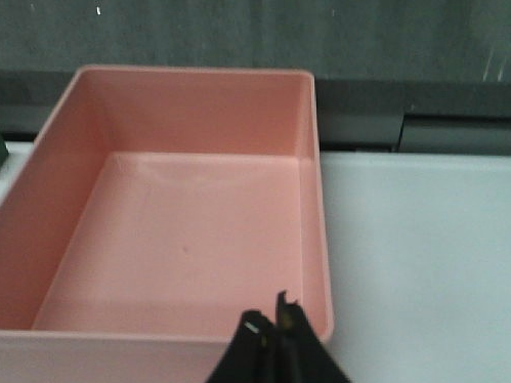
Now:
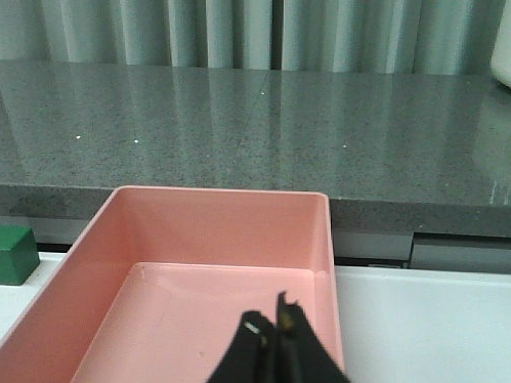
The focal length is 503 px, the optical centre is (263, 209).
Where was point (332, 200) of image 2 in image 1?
[318, 80]
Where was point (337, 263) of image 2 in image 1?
[323, 149]
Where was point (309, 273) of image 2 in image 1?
[294, 161]
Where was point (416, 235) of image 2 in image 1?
[407, 116]
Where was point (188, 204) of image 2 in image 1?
[162, 87]
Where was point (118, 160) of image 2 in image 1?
[79, 35]
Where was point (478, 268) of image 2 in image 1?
[468, 148]
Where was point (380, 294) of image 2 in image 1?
[366, 179]
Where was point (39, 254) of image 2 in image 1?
[6, 145]
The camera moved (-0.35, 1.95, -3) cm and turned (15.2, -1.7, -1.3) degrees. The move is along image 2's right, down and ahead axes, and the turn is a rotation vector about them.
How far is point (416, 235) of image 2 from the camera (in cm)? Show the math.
Same point in image 1: (407, 116)
Lens distortion: small
Without the rotation = (407, 116) rotated by (-15.2, 1.7, 1.3) degrees = (422, 254)
Shift in y = 254 − 235 = 19 px
Pixels from centre = 254 − 209 = 45 px
Depth = (focal length × move down − pixels from centre × move ahead) ÷ shift = (503 × 1.95 − 45 × (-3)) ÷ 19 = (980.85 − (-135)) ÷ 19 = 1115.85 ÷ 19 = 58.7 cm
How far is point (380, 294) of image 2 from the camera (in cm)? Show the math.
Same point in image 1: (366, 179)
Lens distortion: small
Without the rotation = (366, 179) rotated by (-15.2, 1.7, 1.3) degrees = (383, 317)
Shift in y = 317 − 294 = 23 px
Pixels from centre = 317 − 209 = 108 px
Depth = (focal length × move down − pixels from centre × move ahead) ÷ shift = (503 × 1.95 − 108 × (-3)) ÷ 23 = (980.85 − (-324)) ÷ 23 = 1304.85 ÷ 23 = 56.7 cm
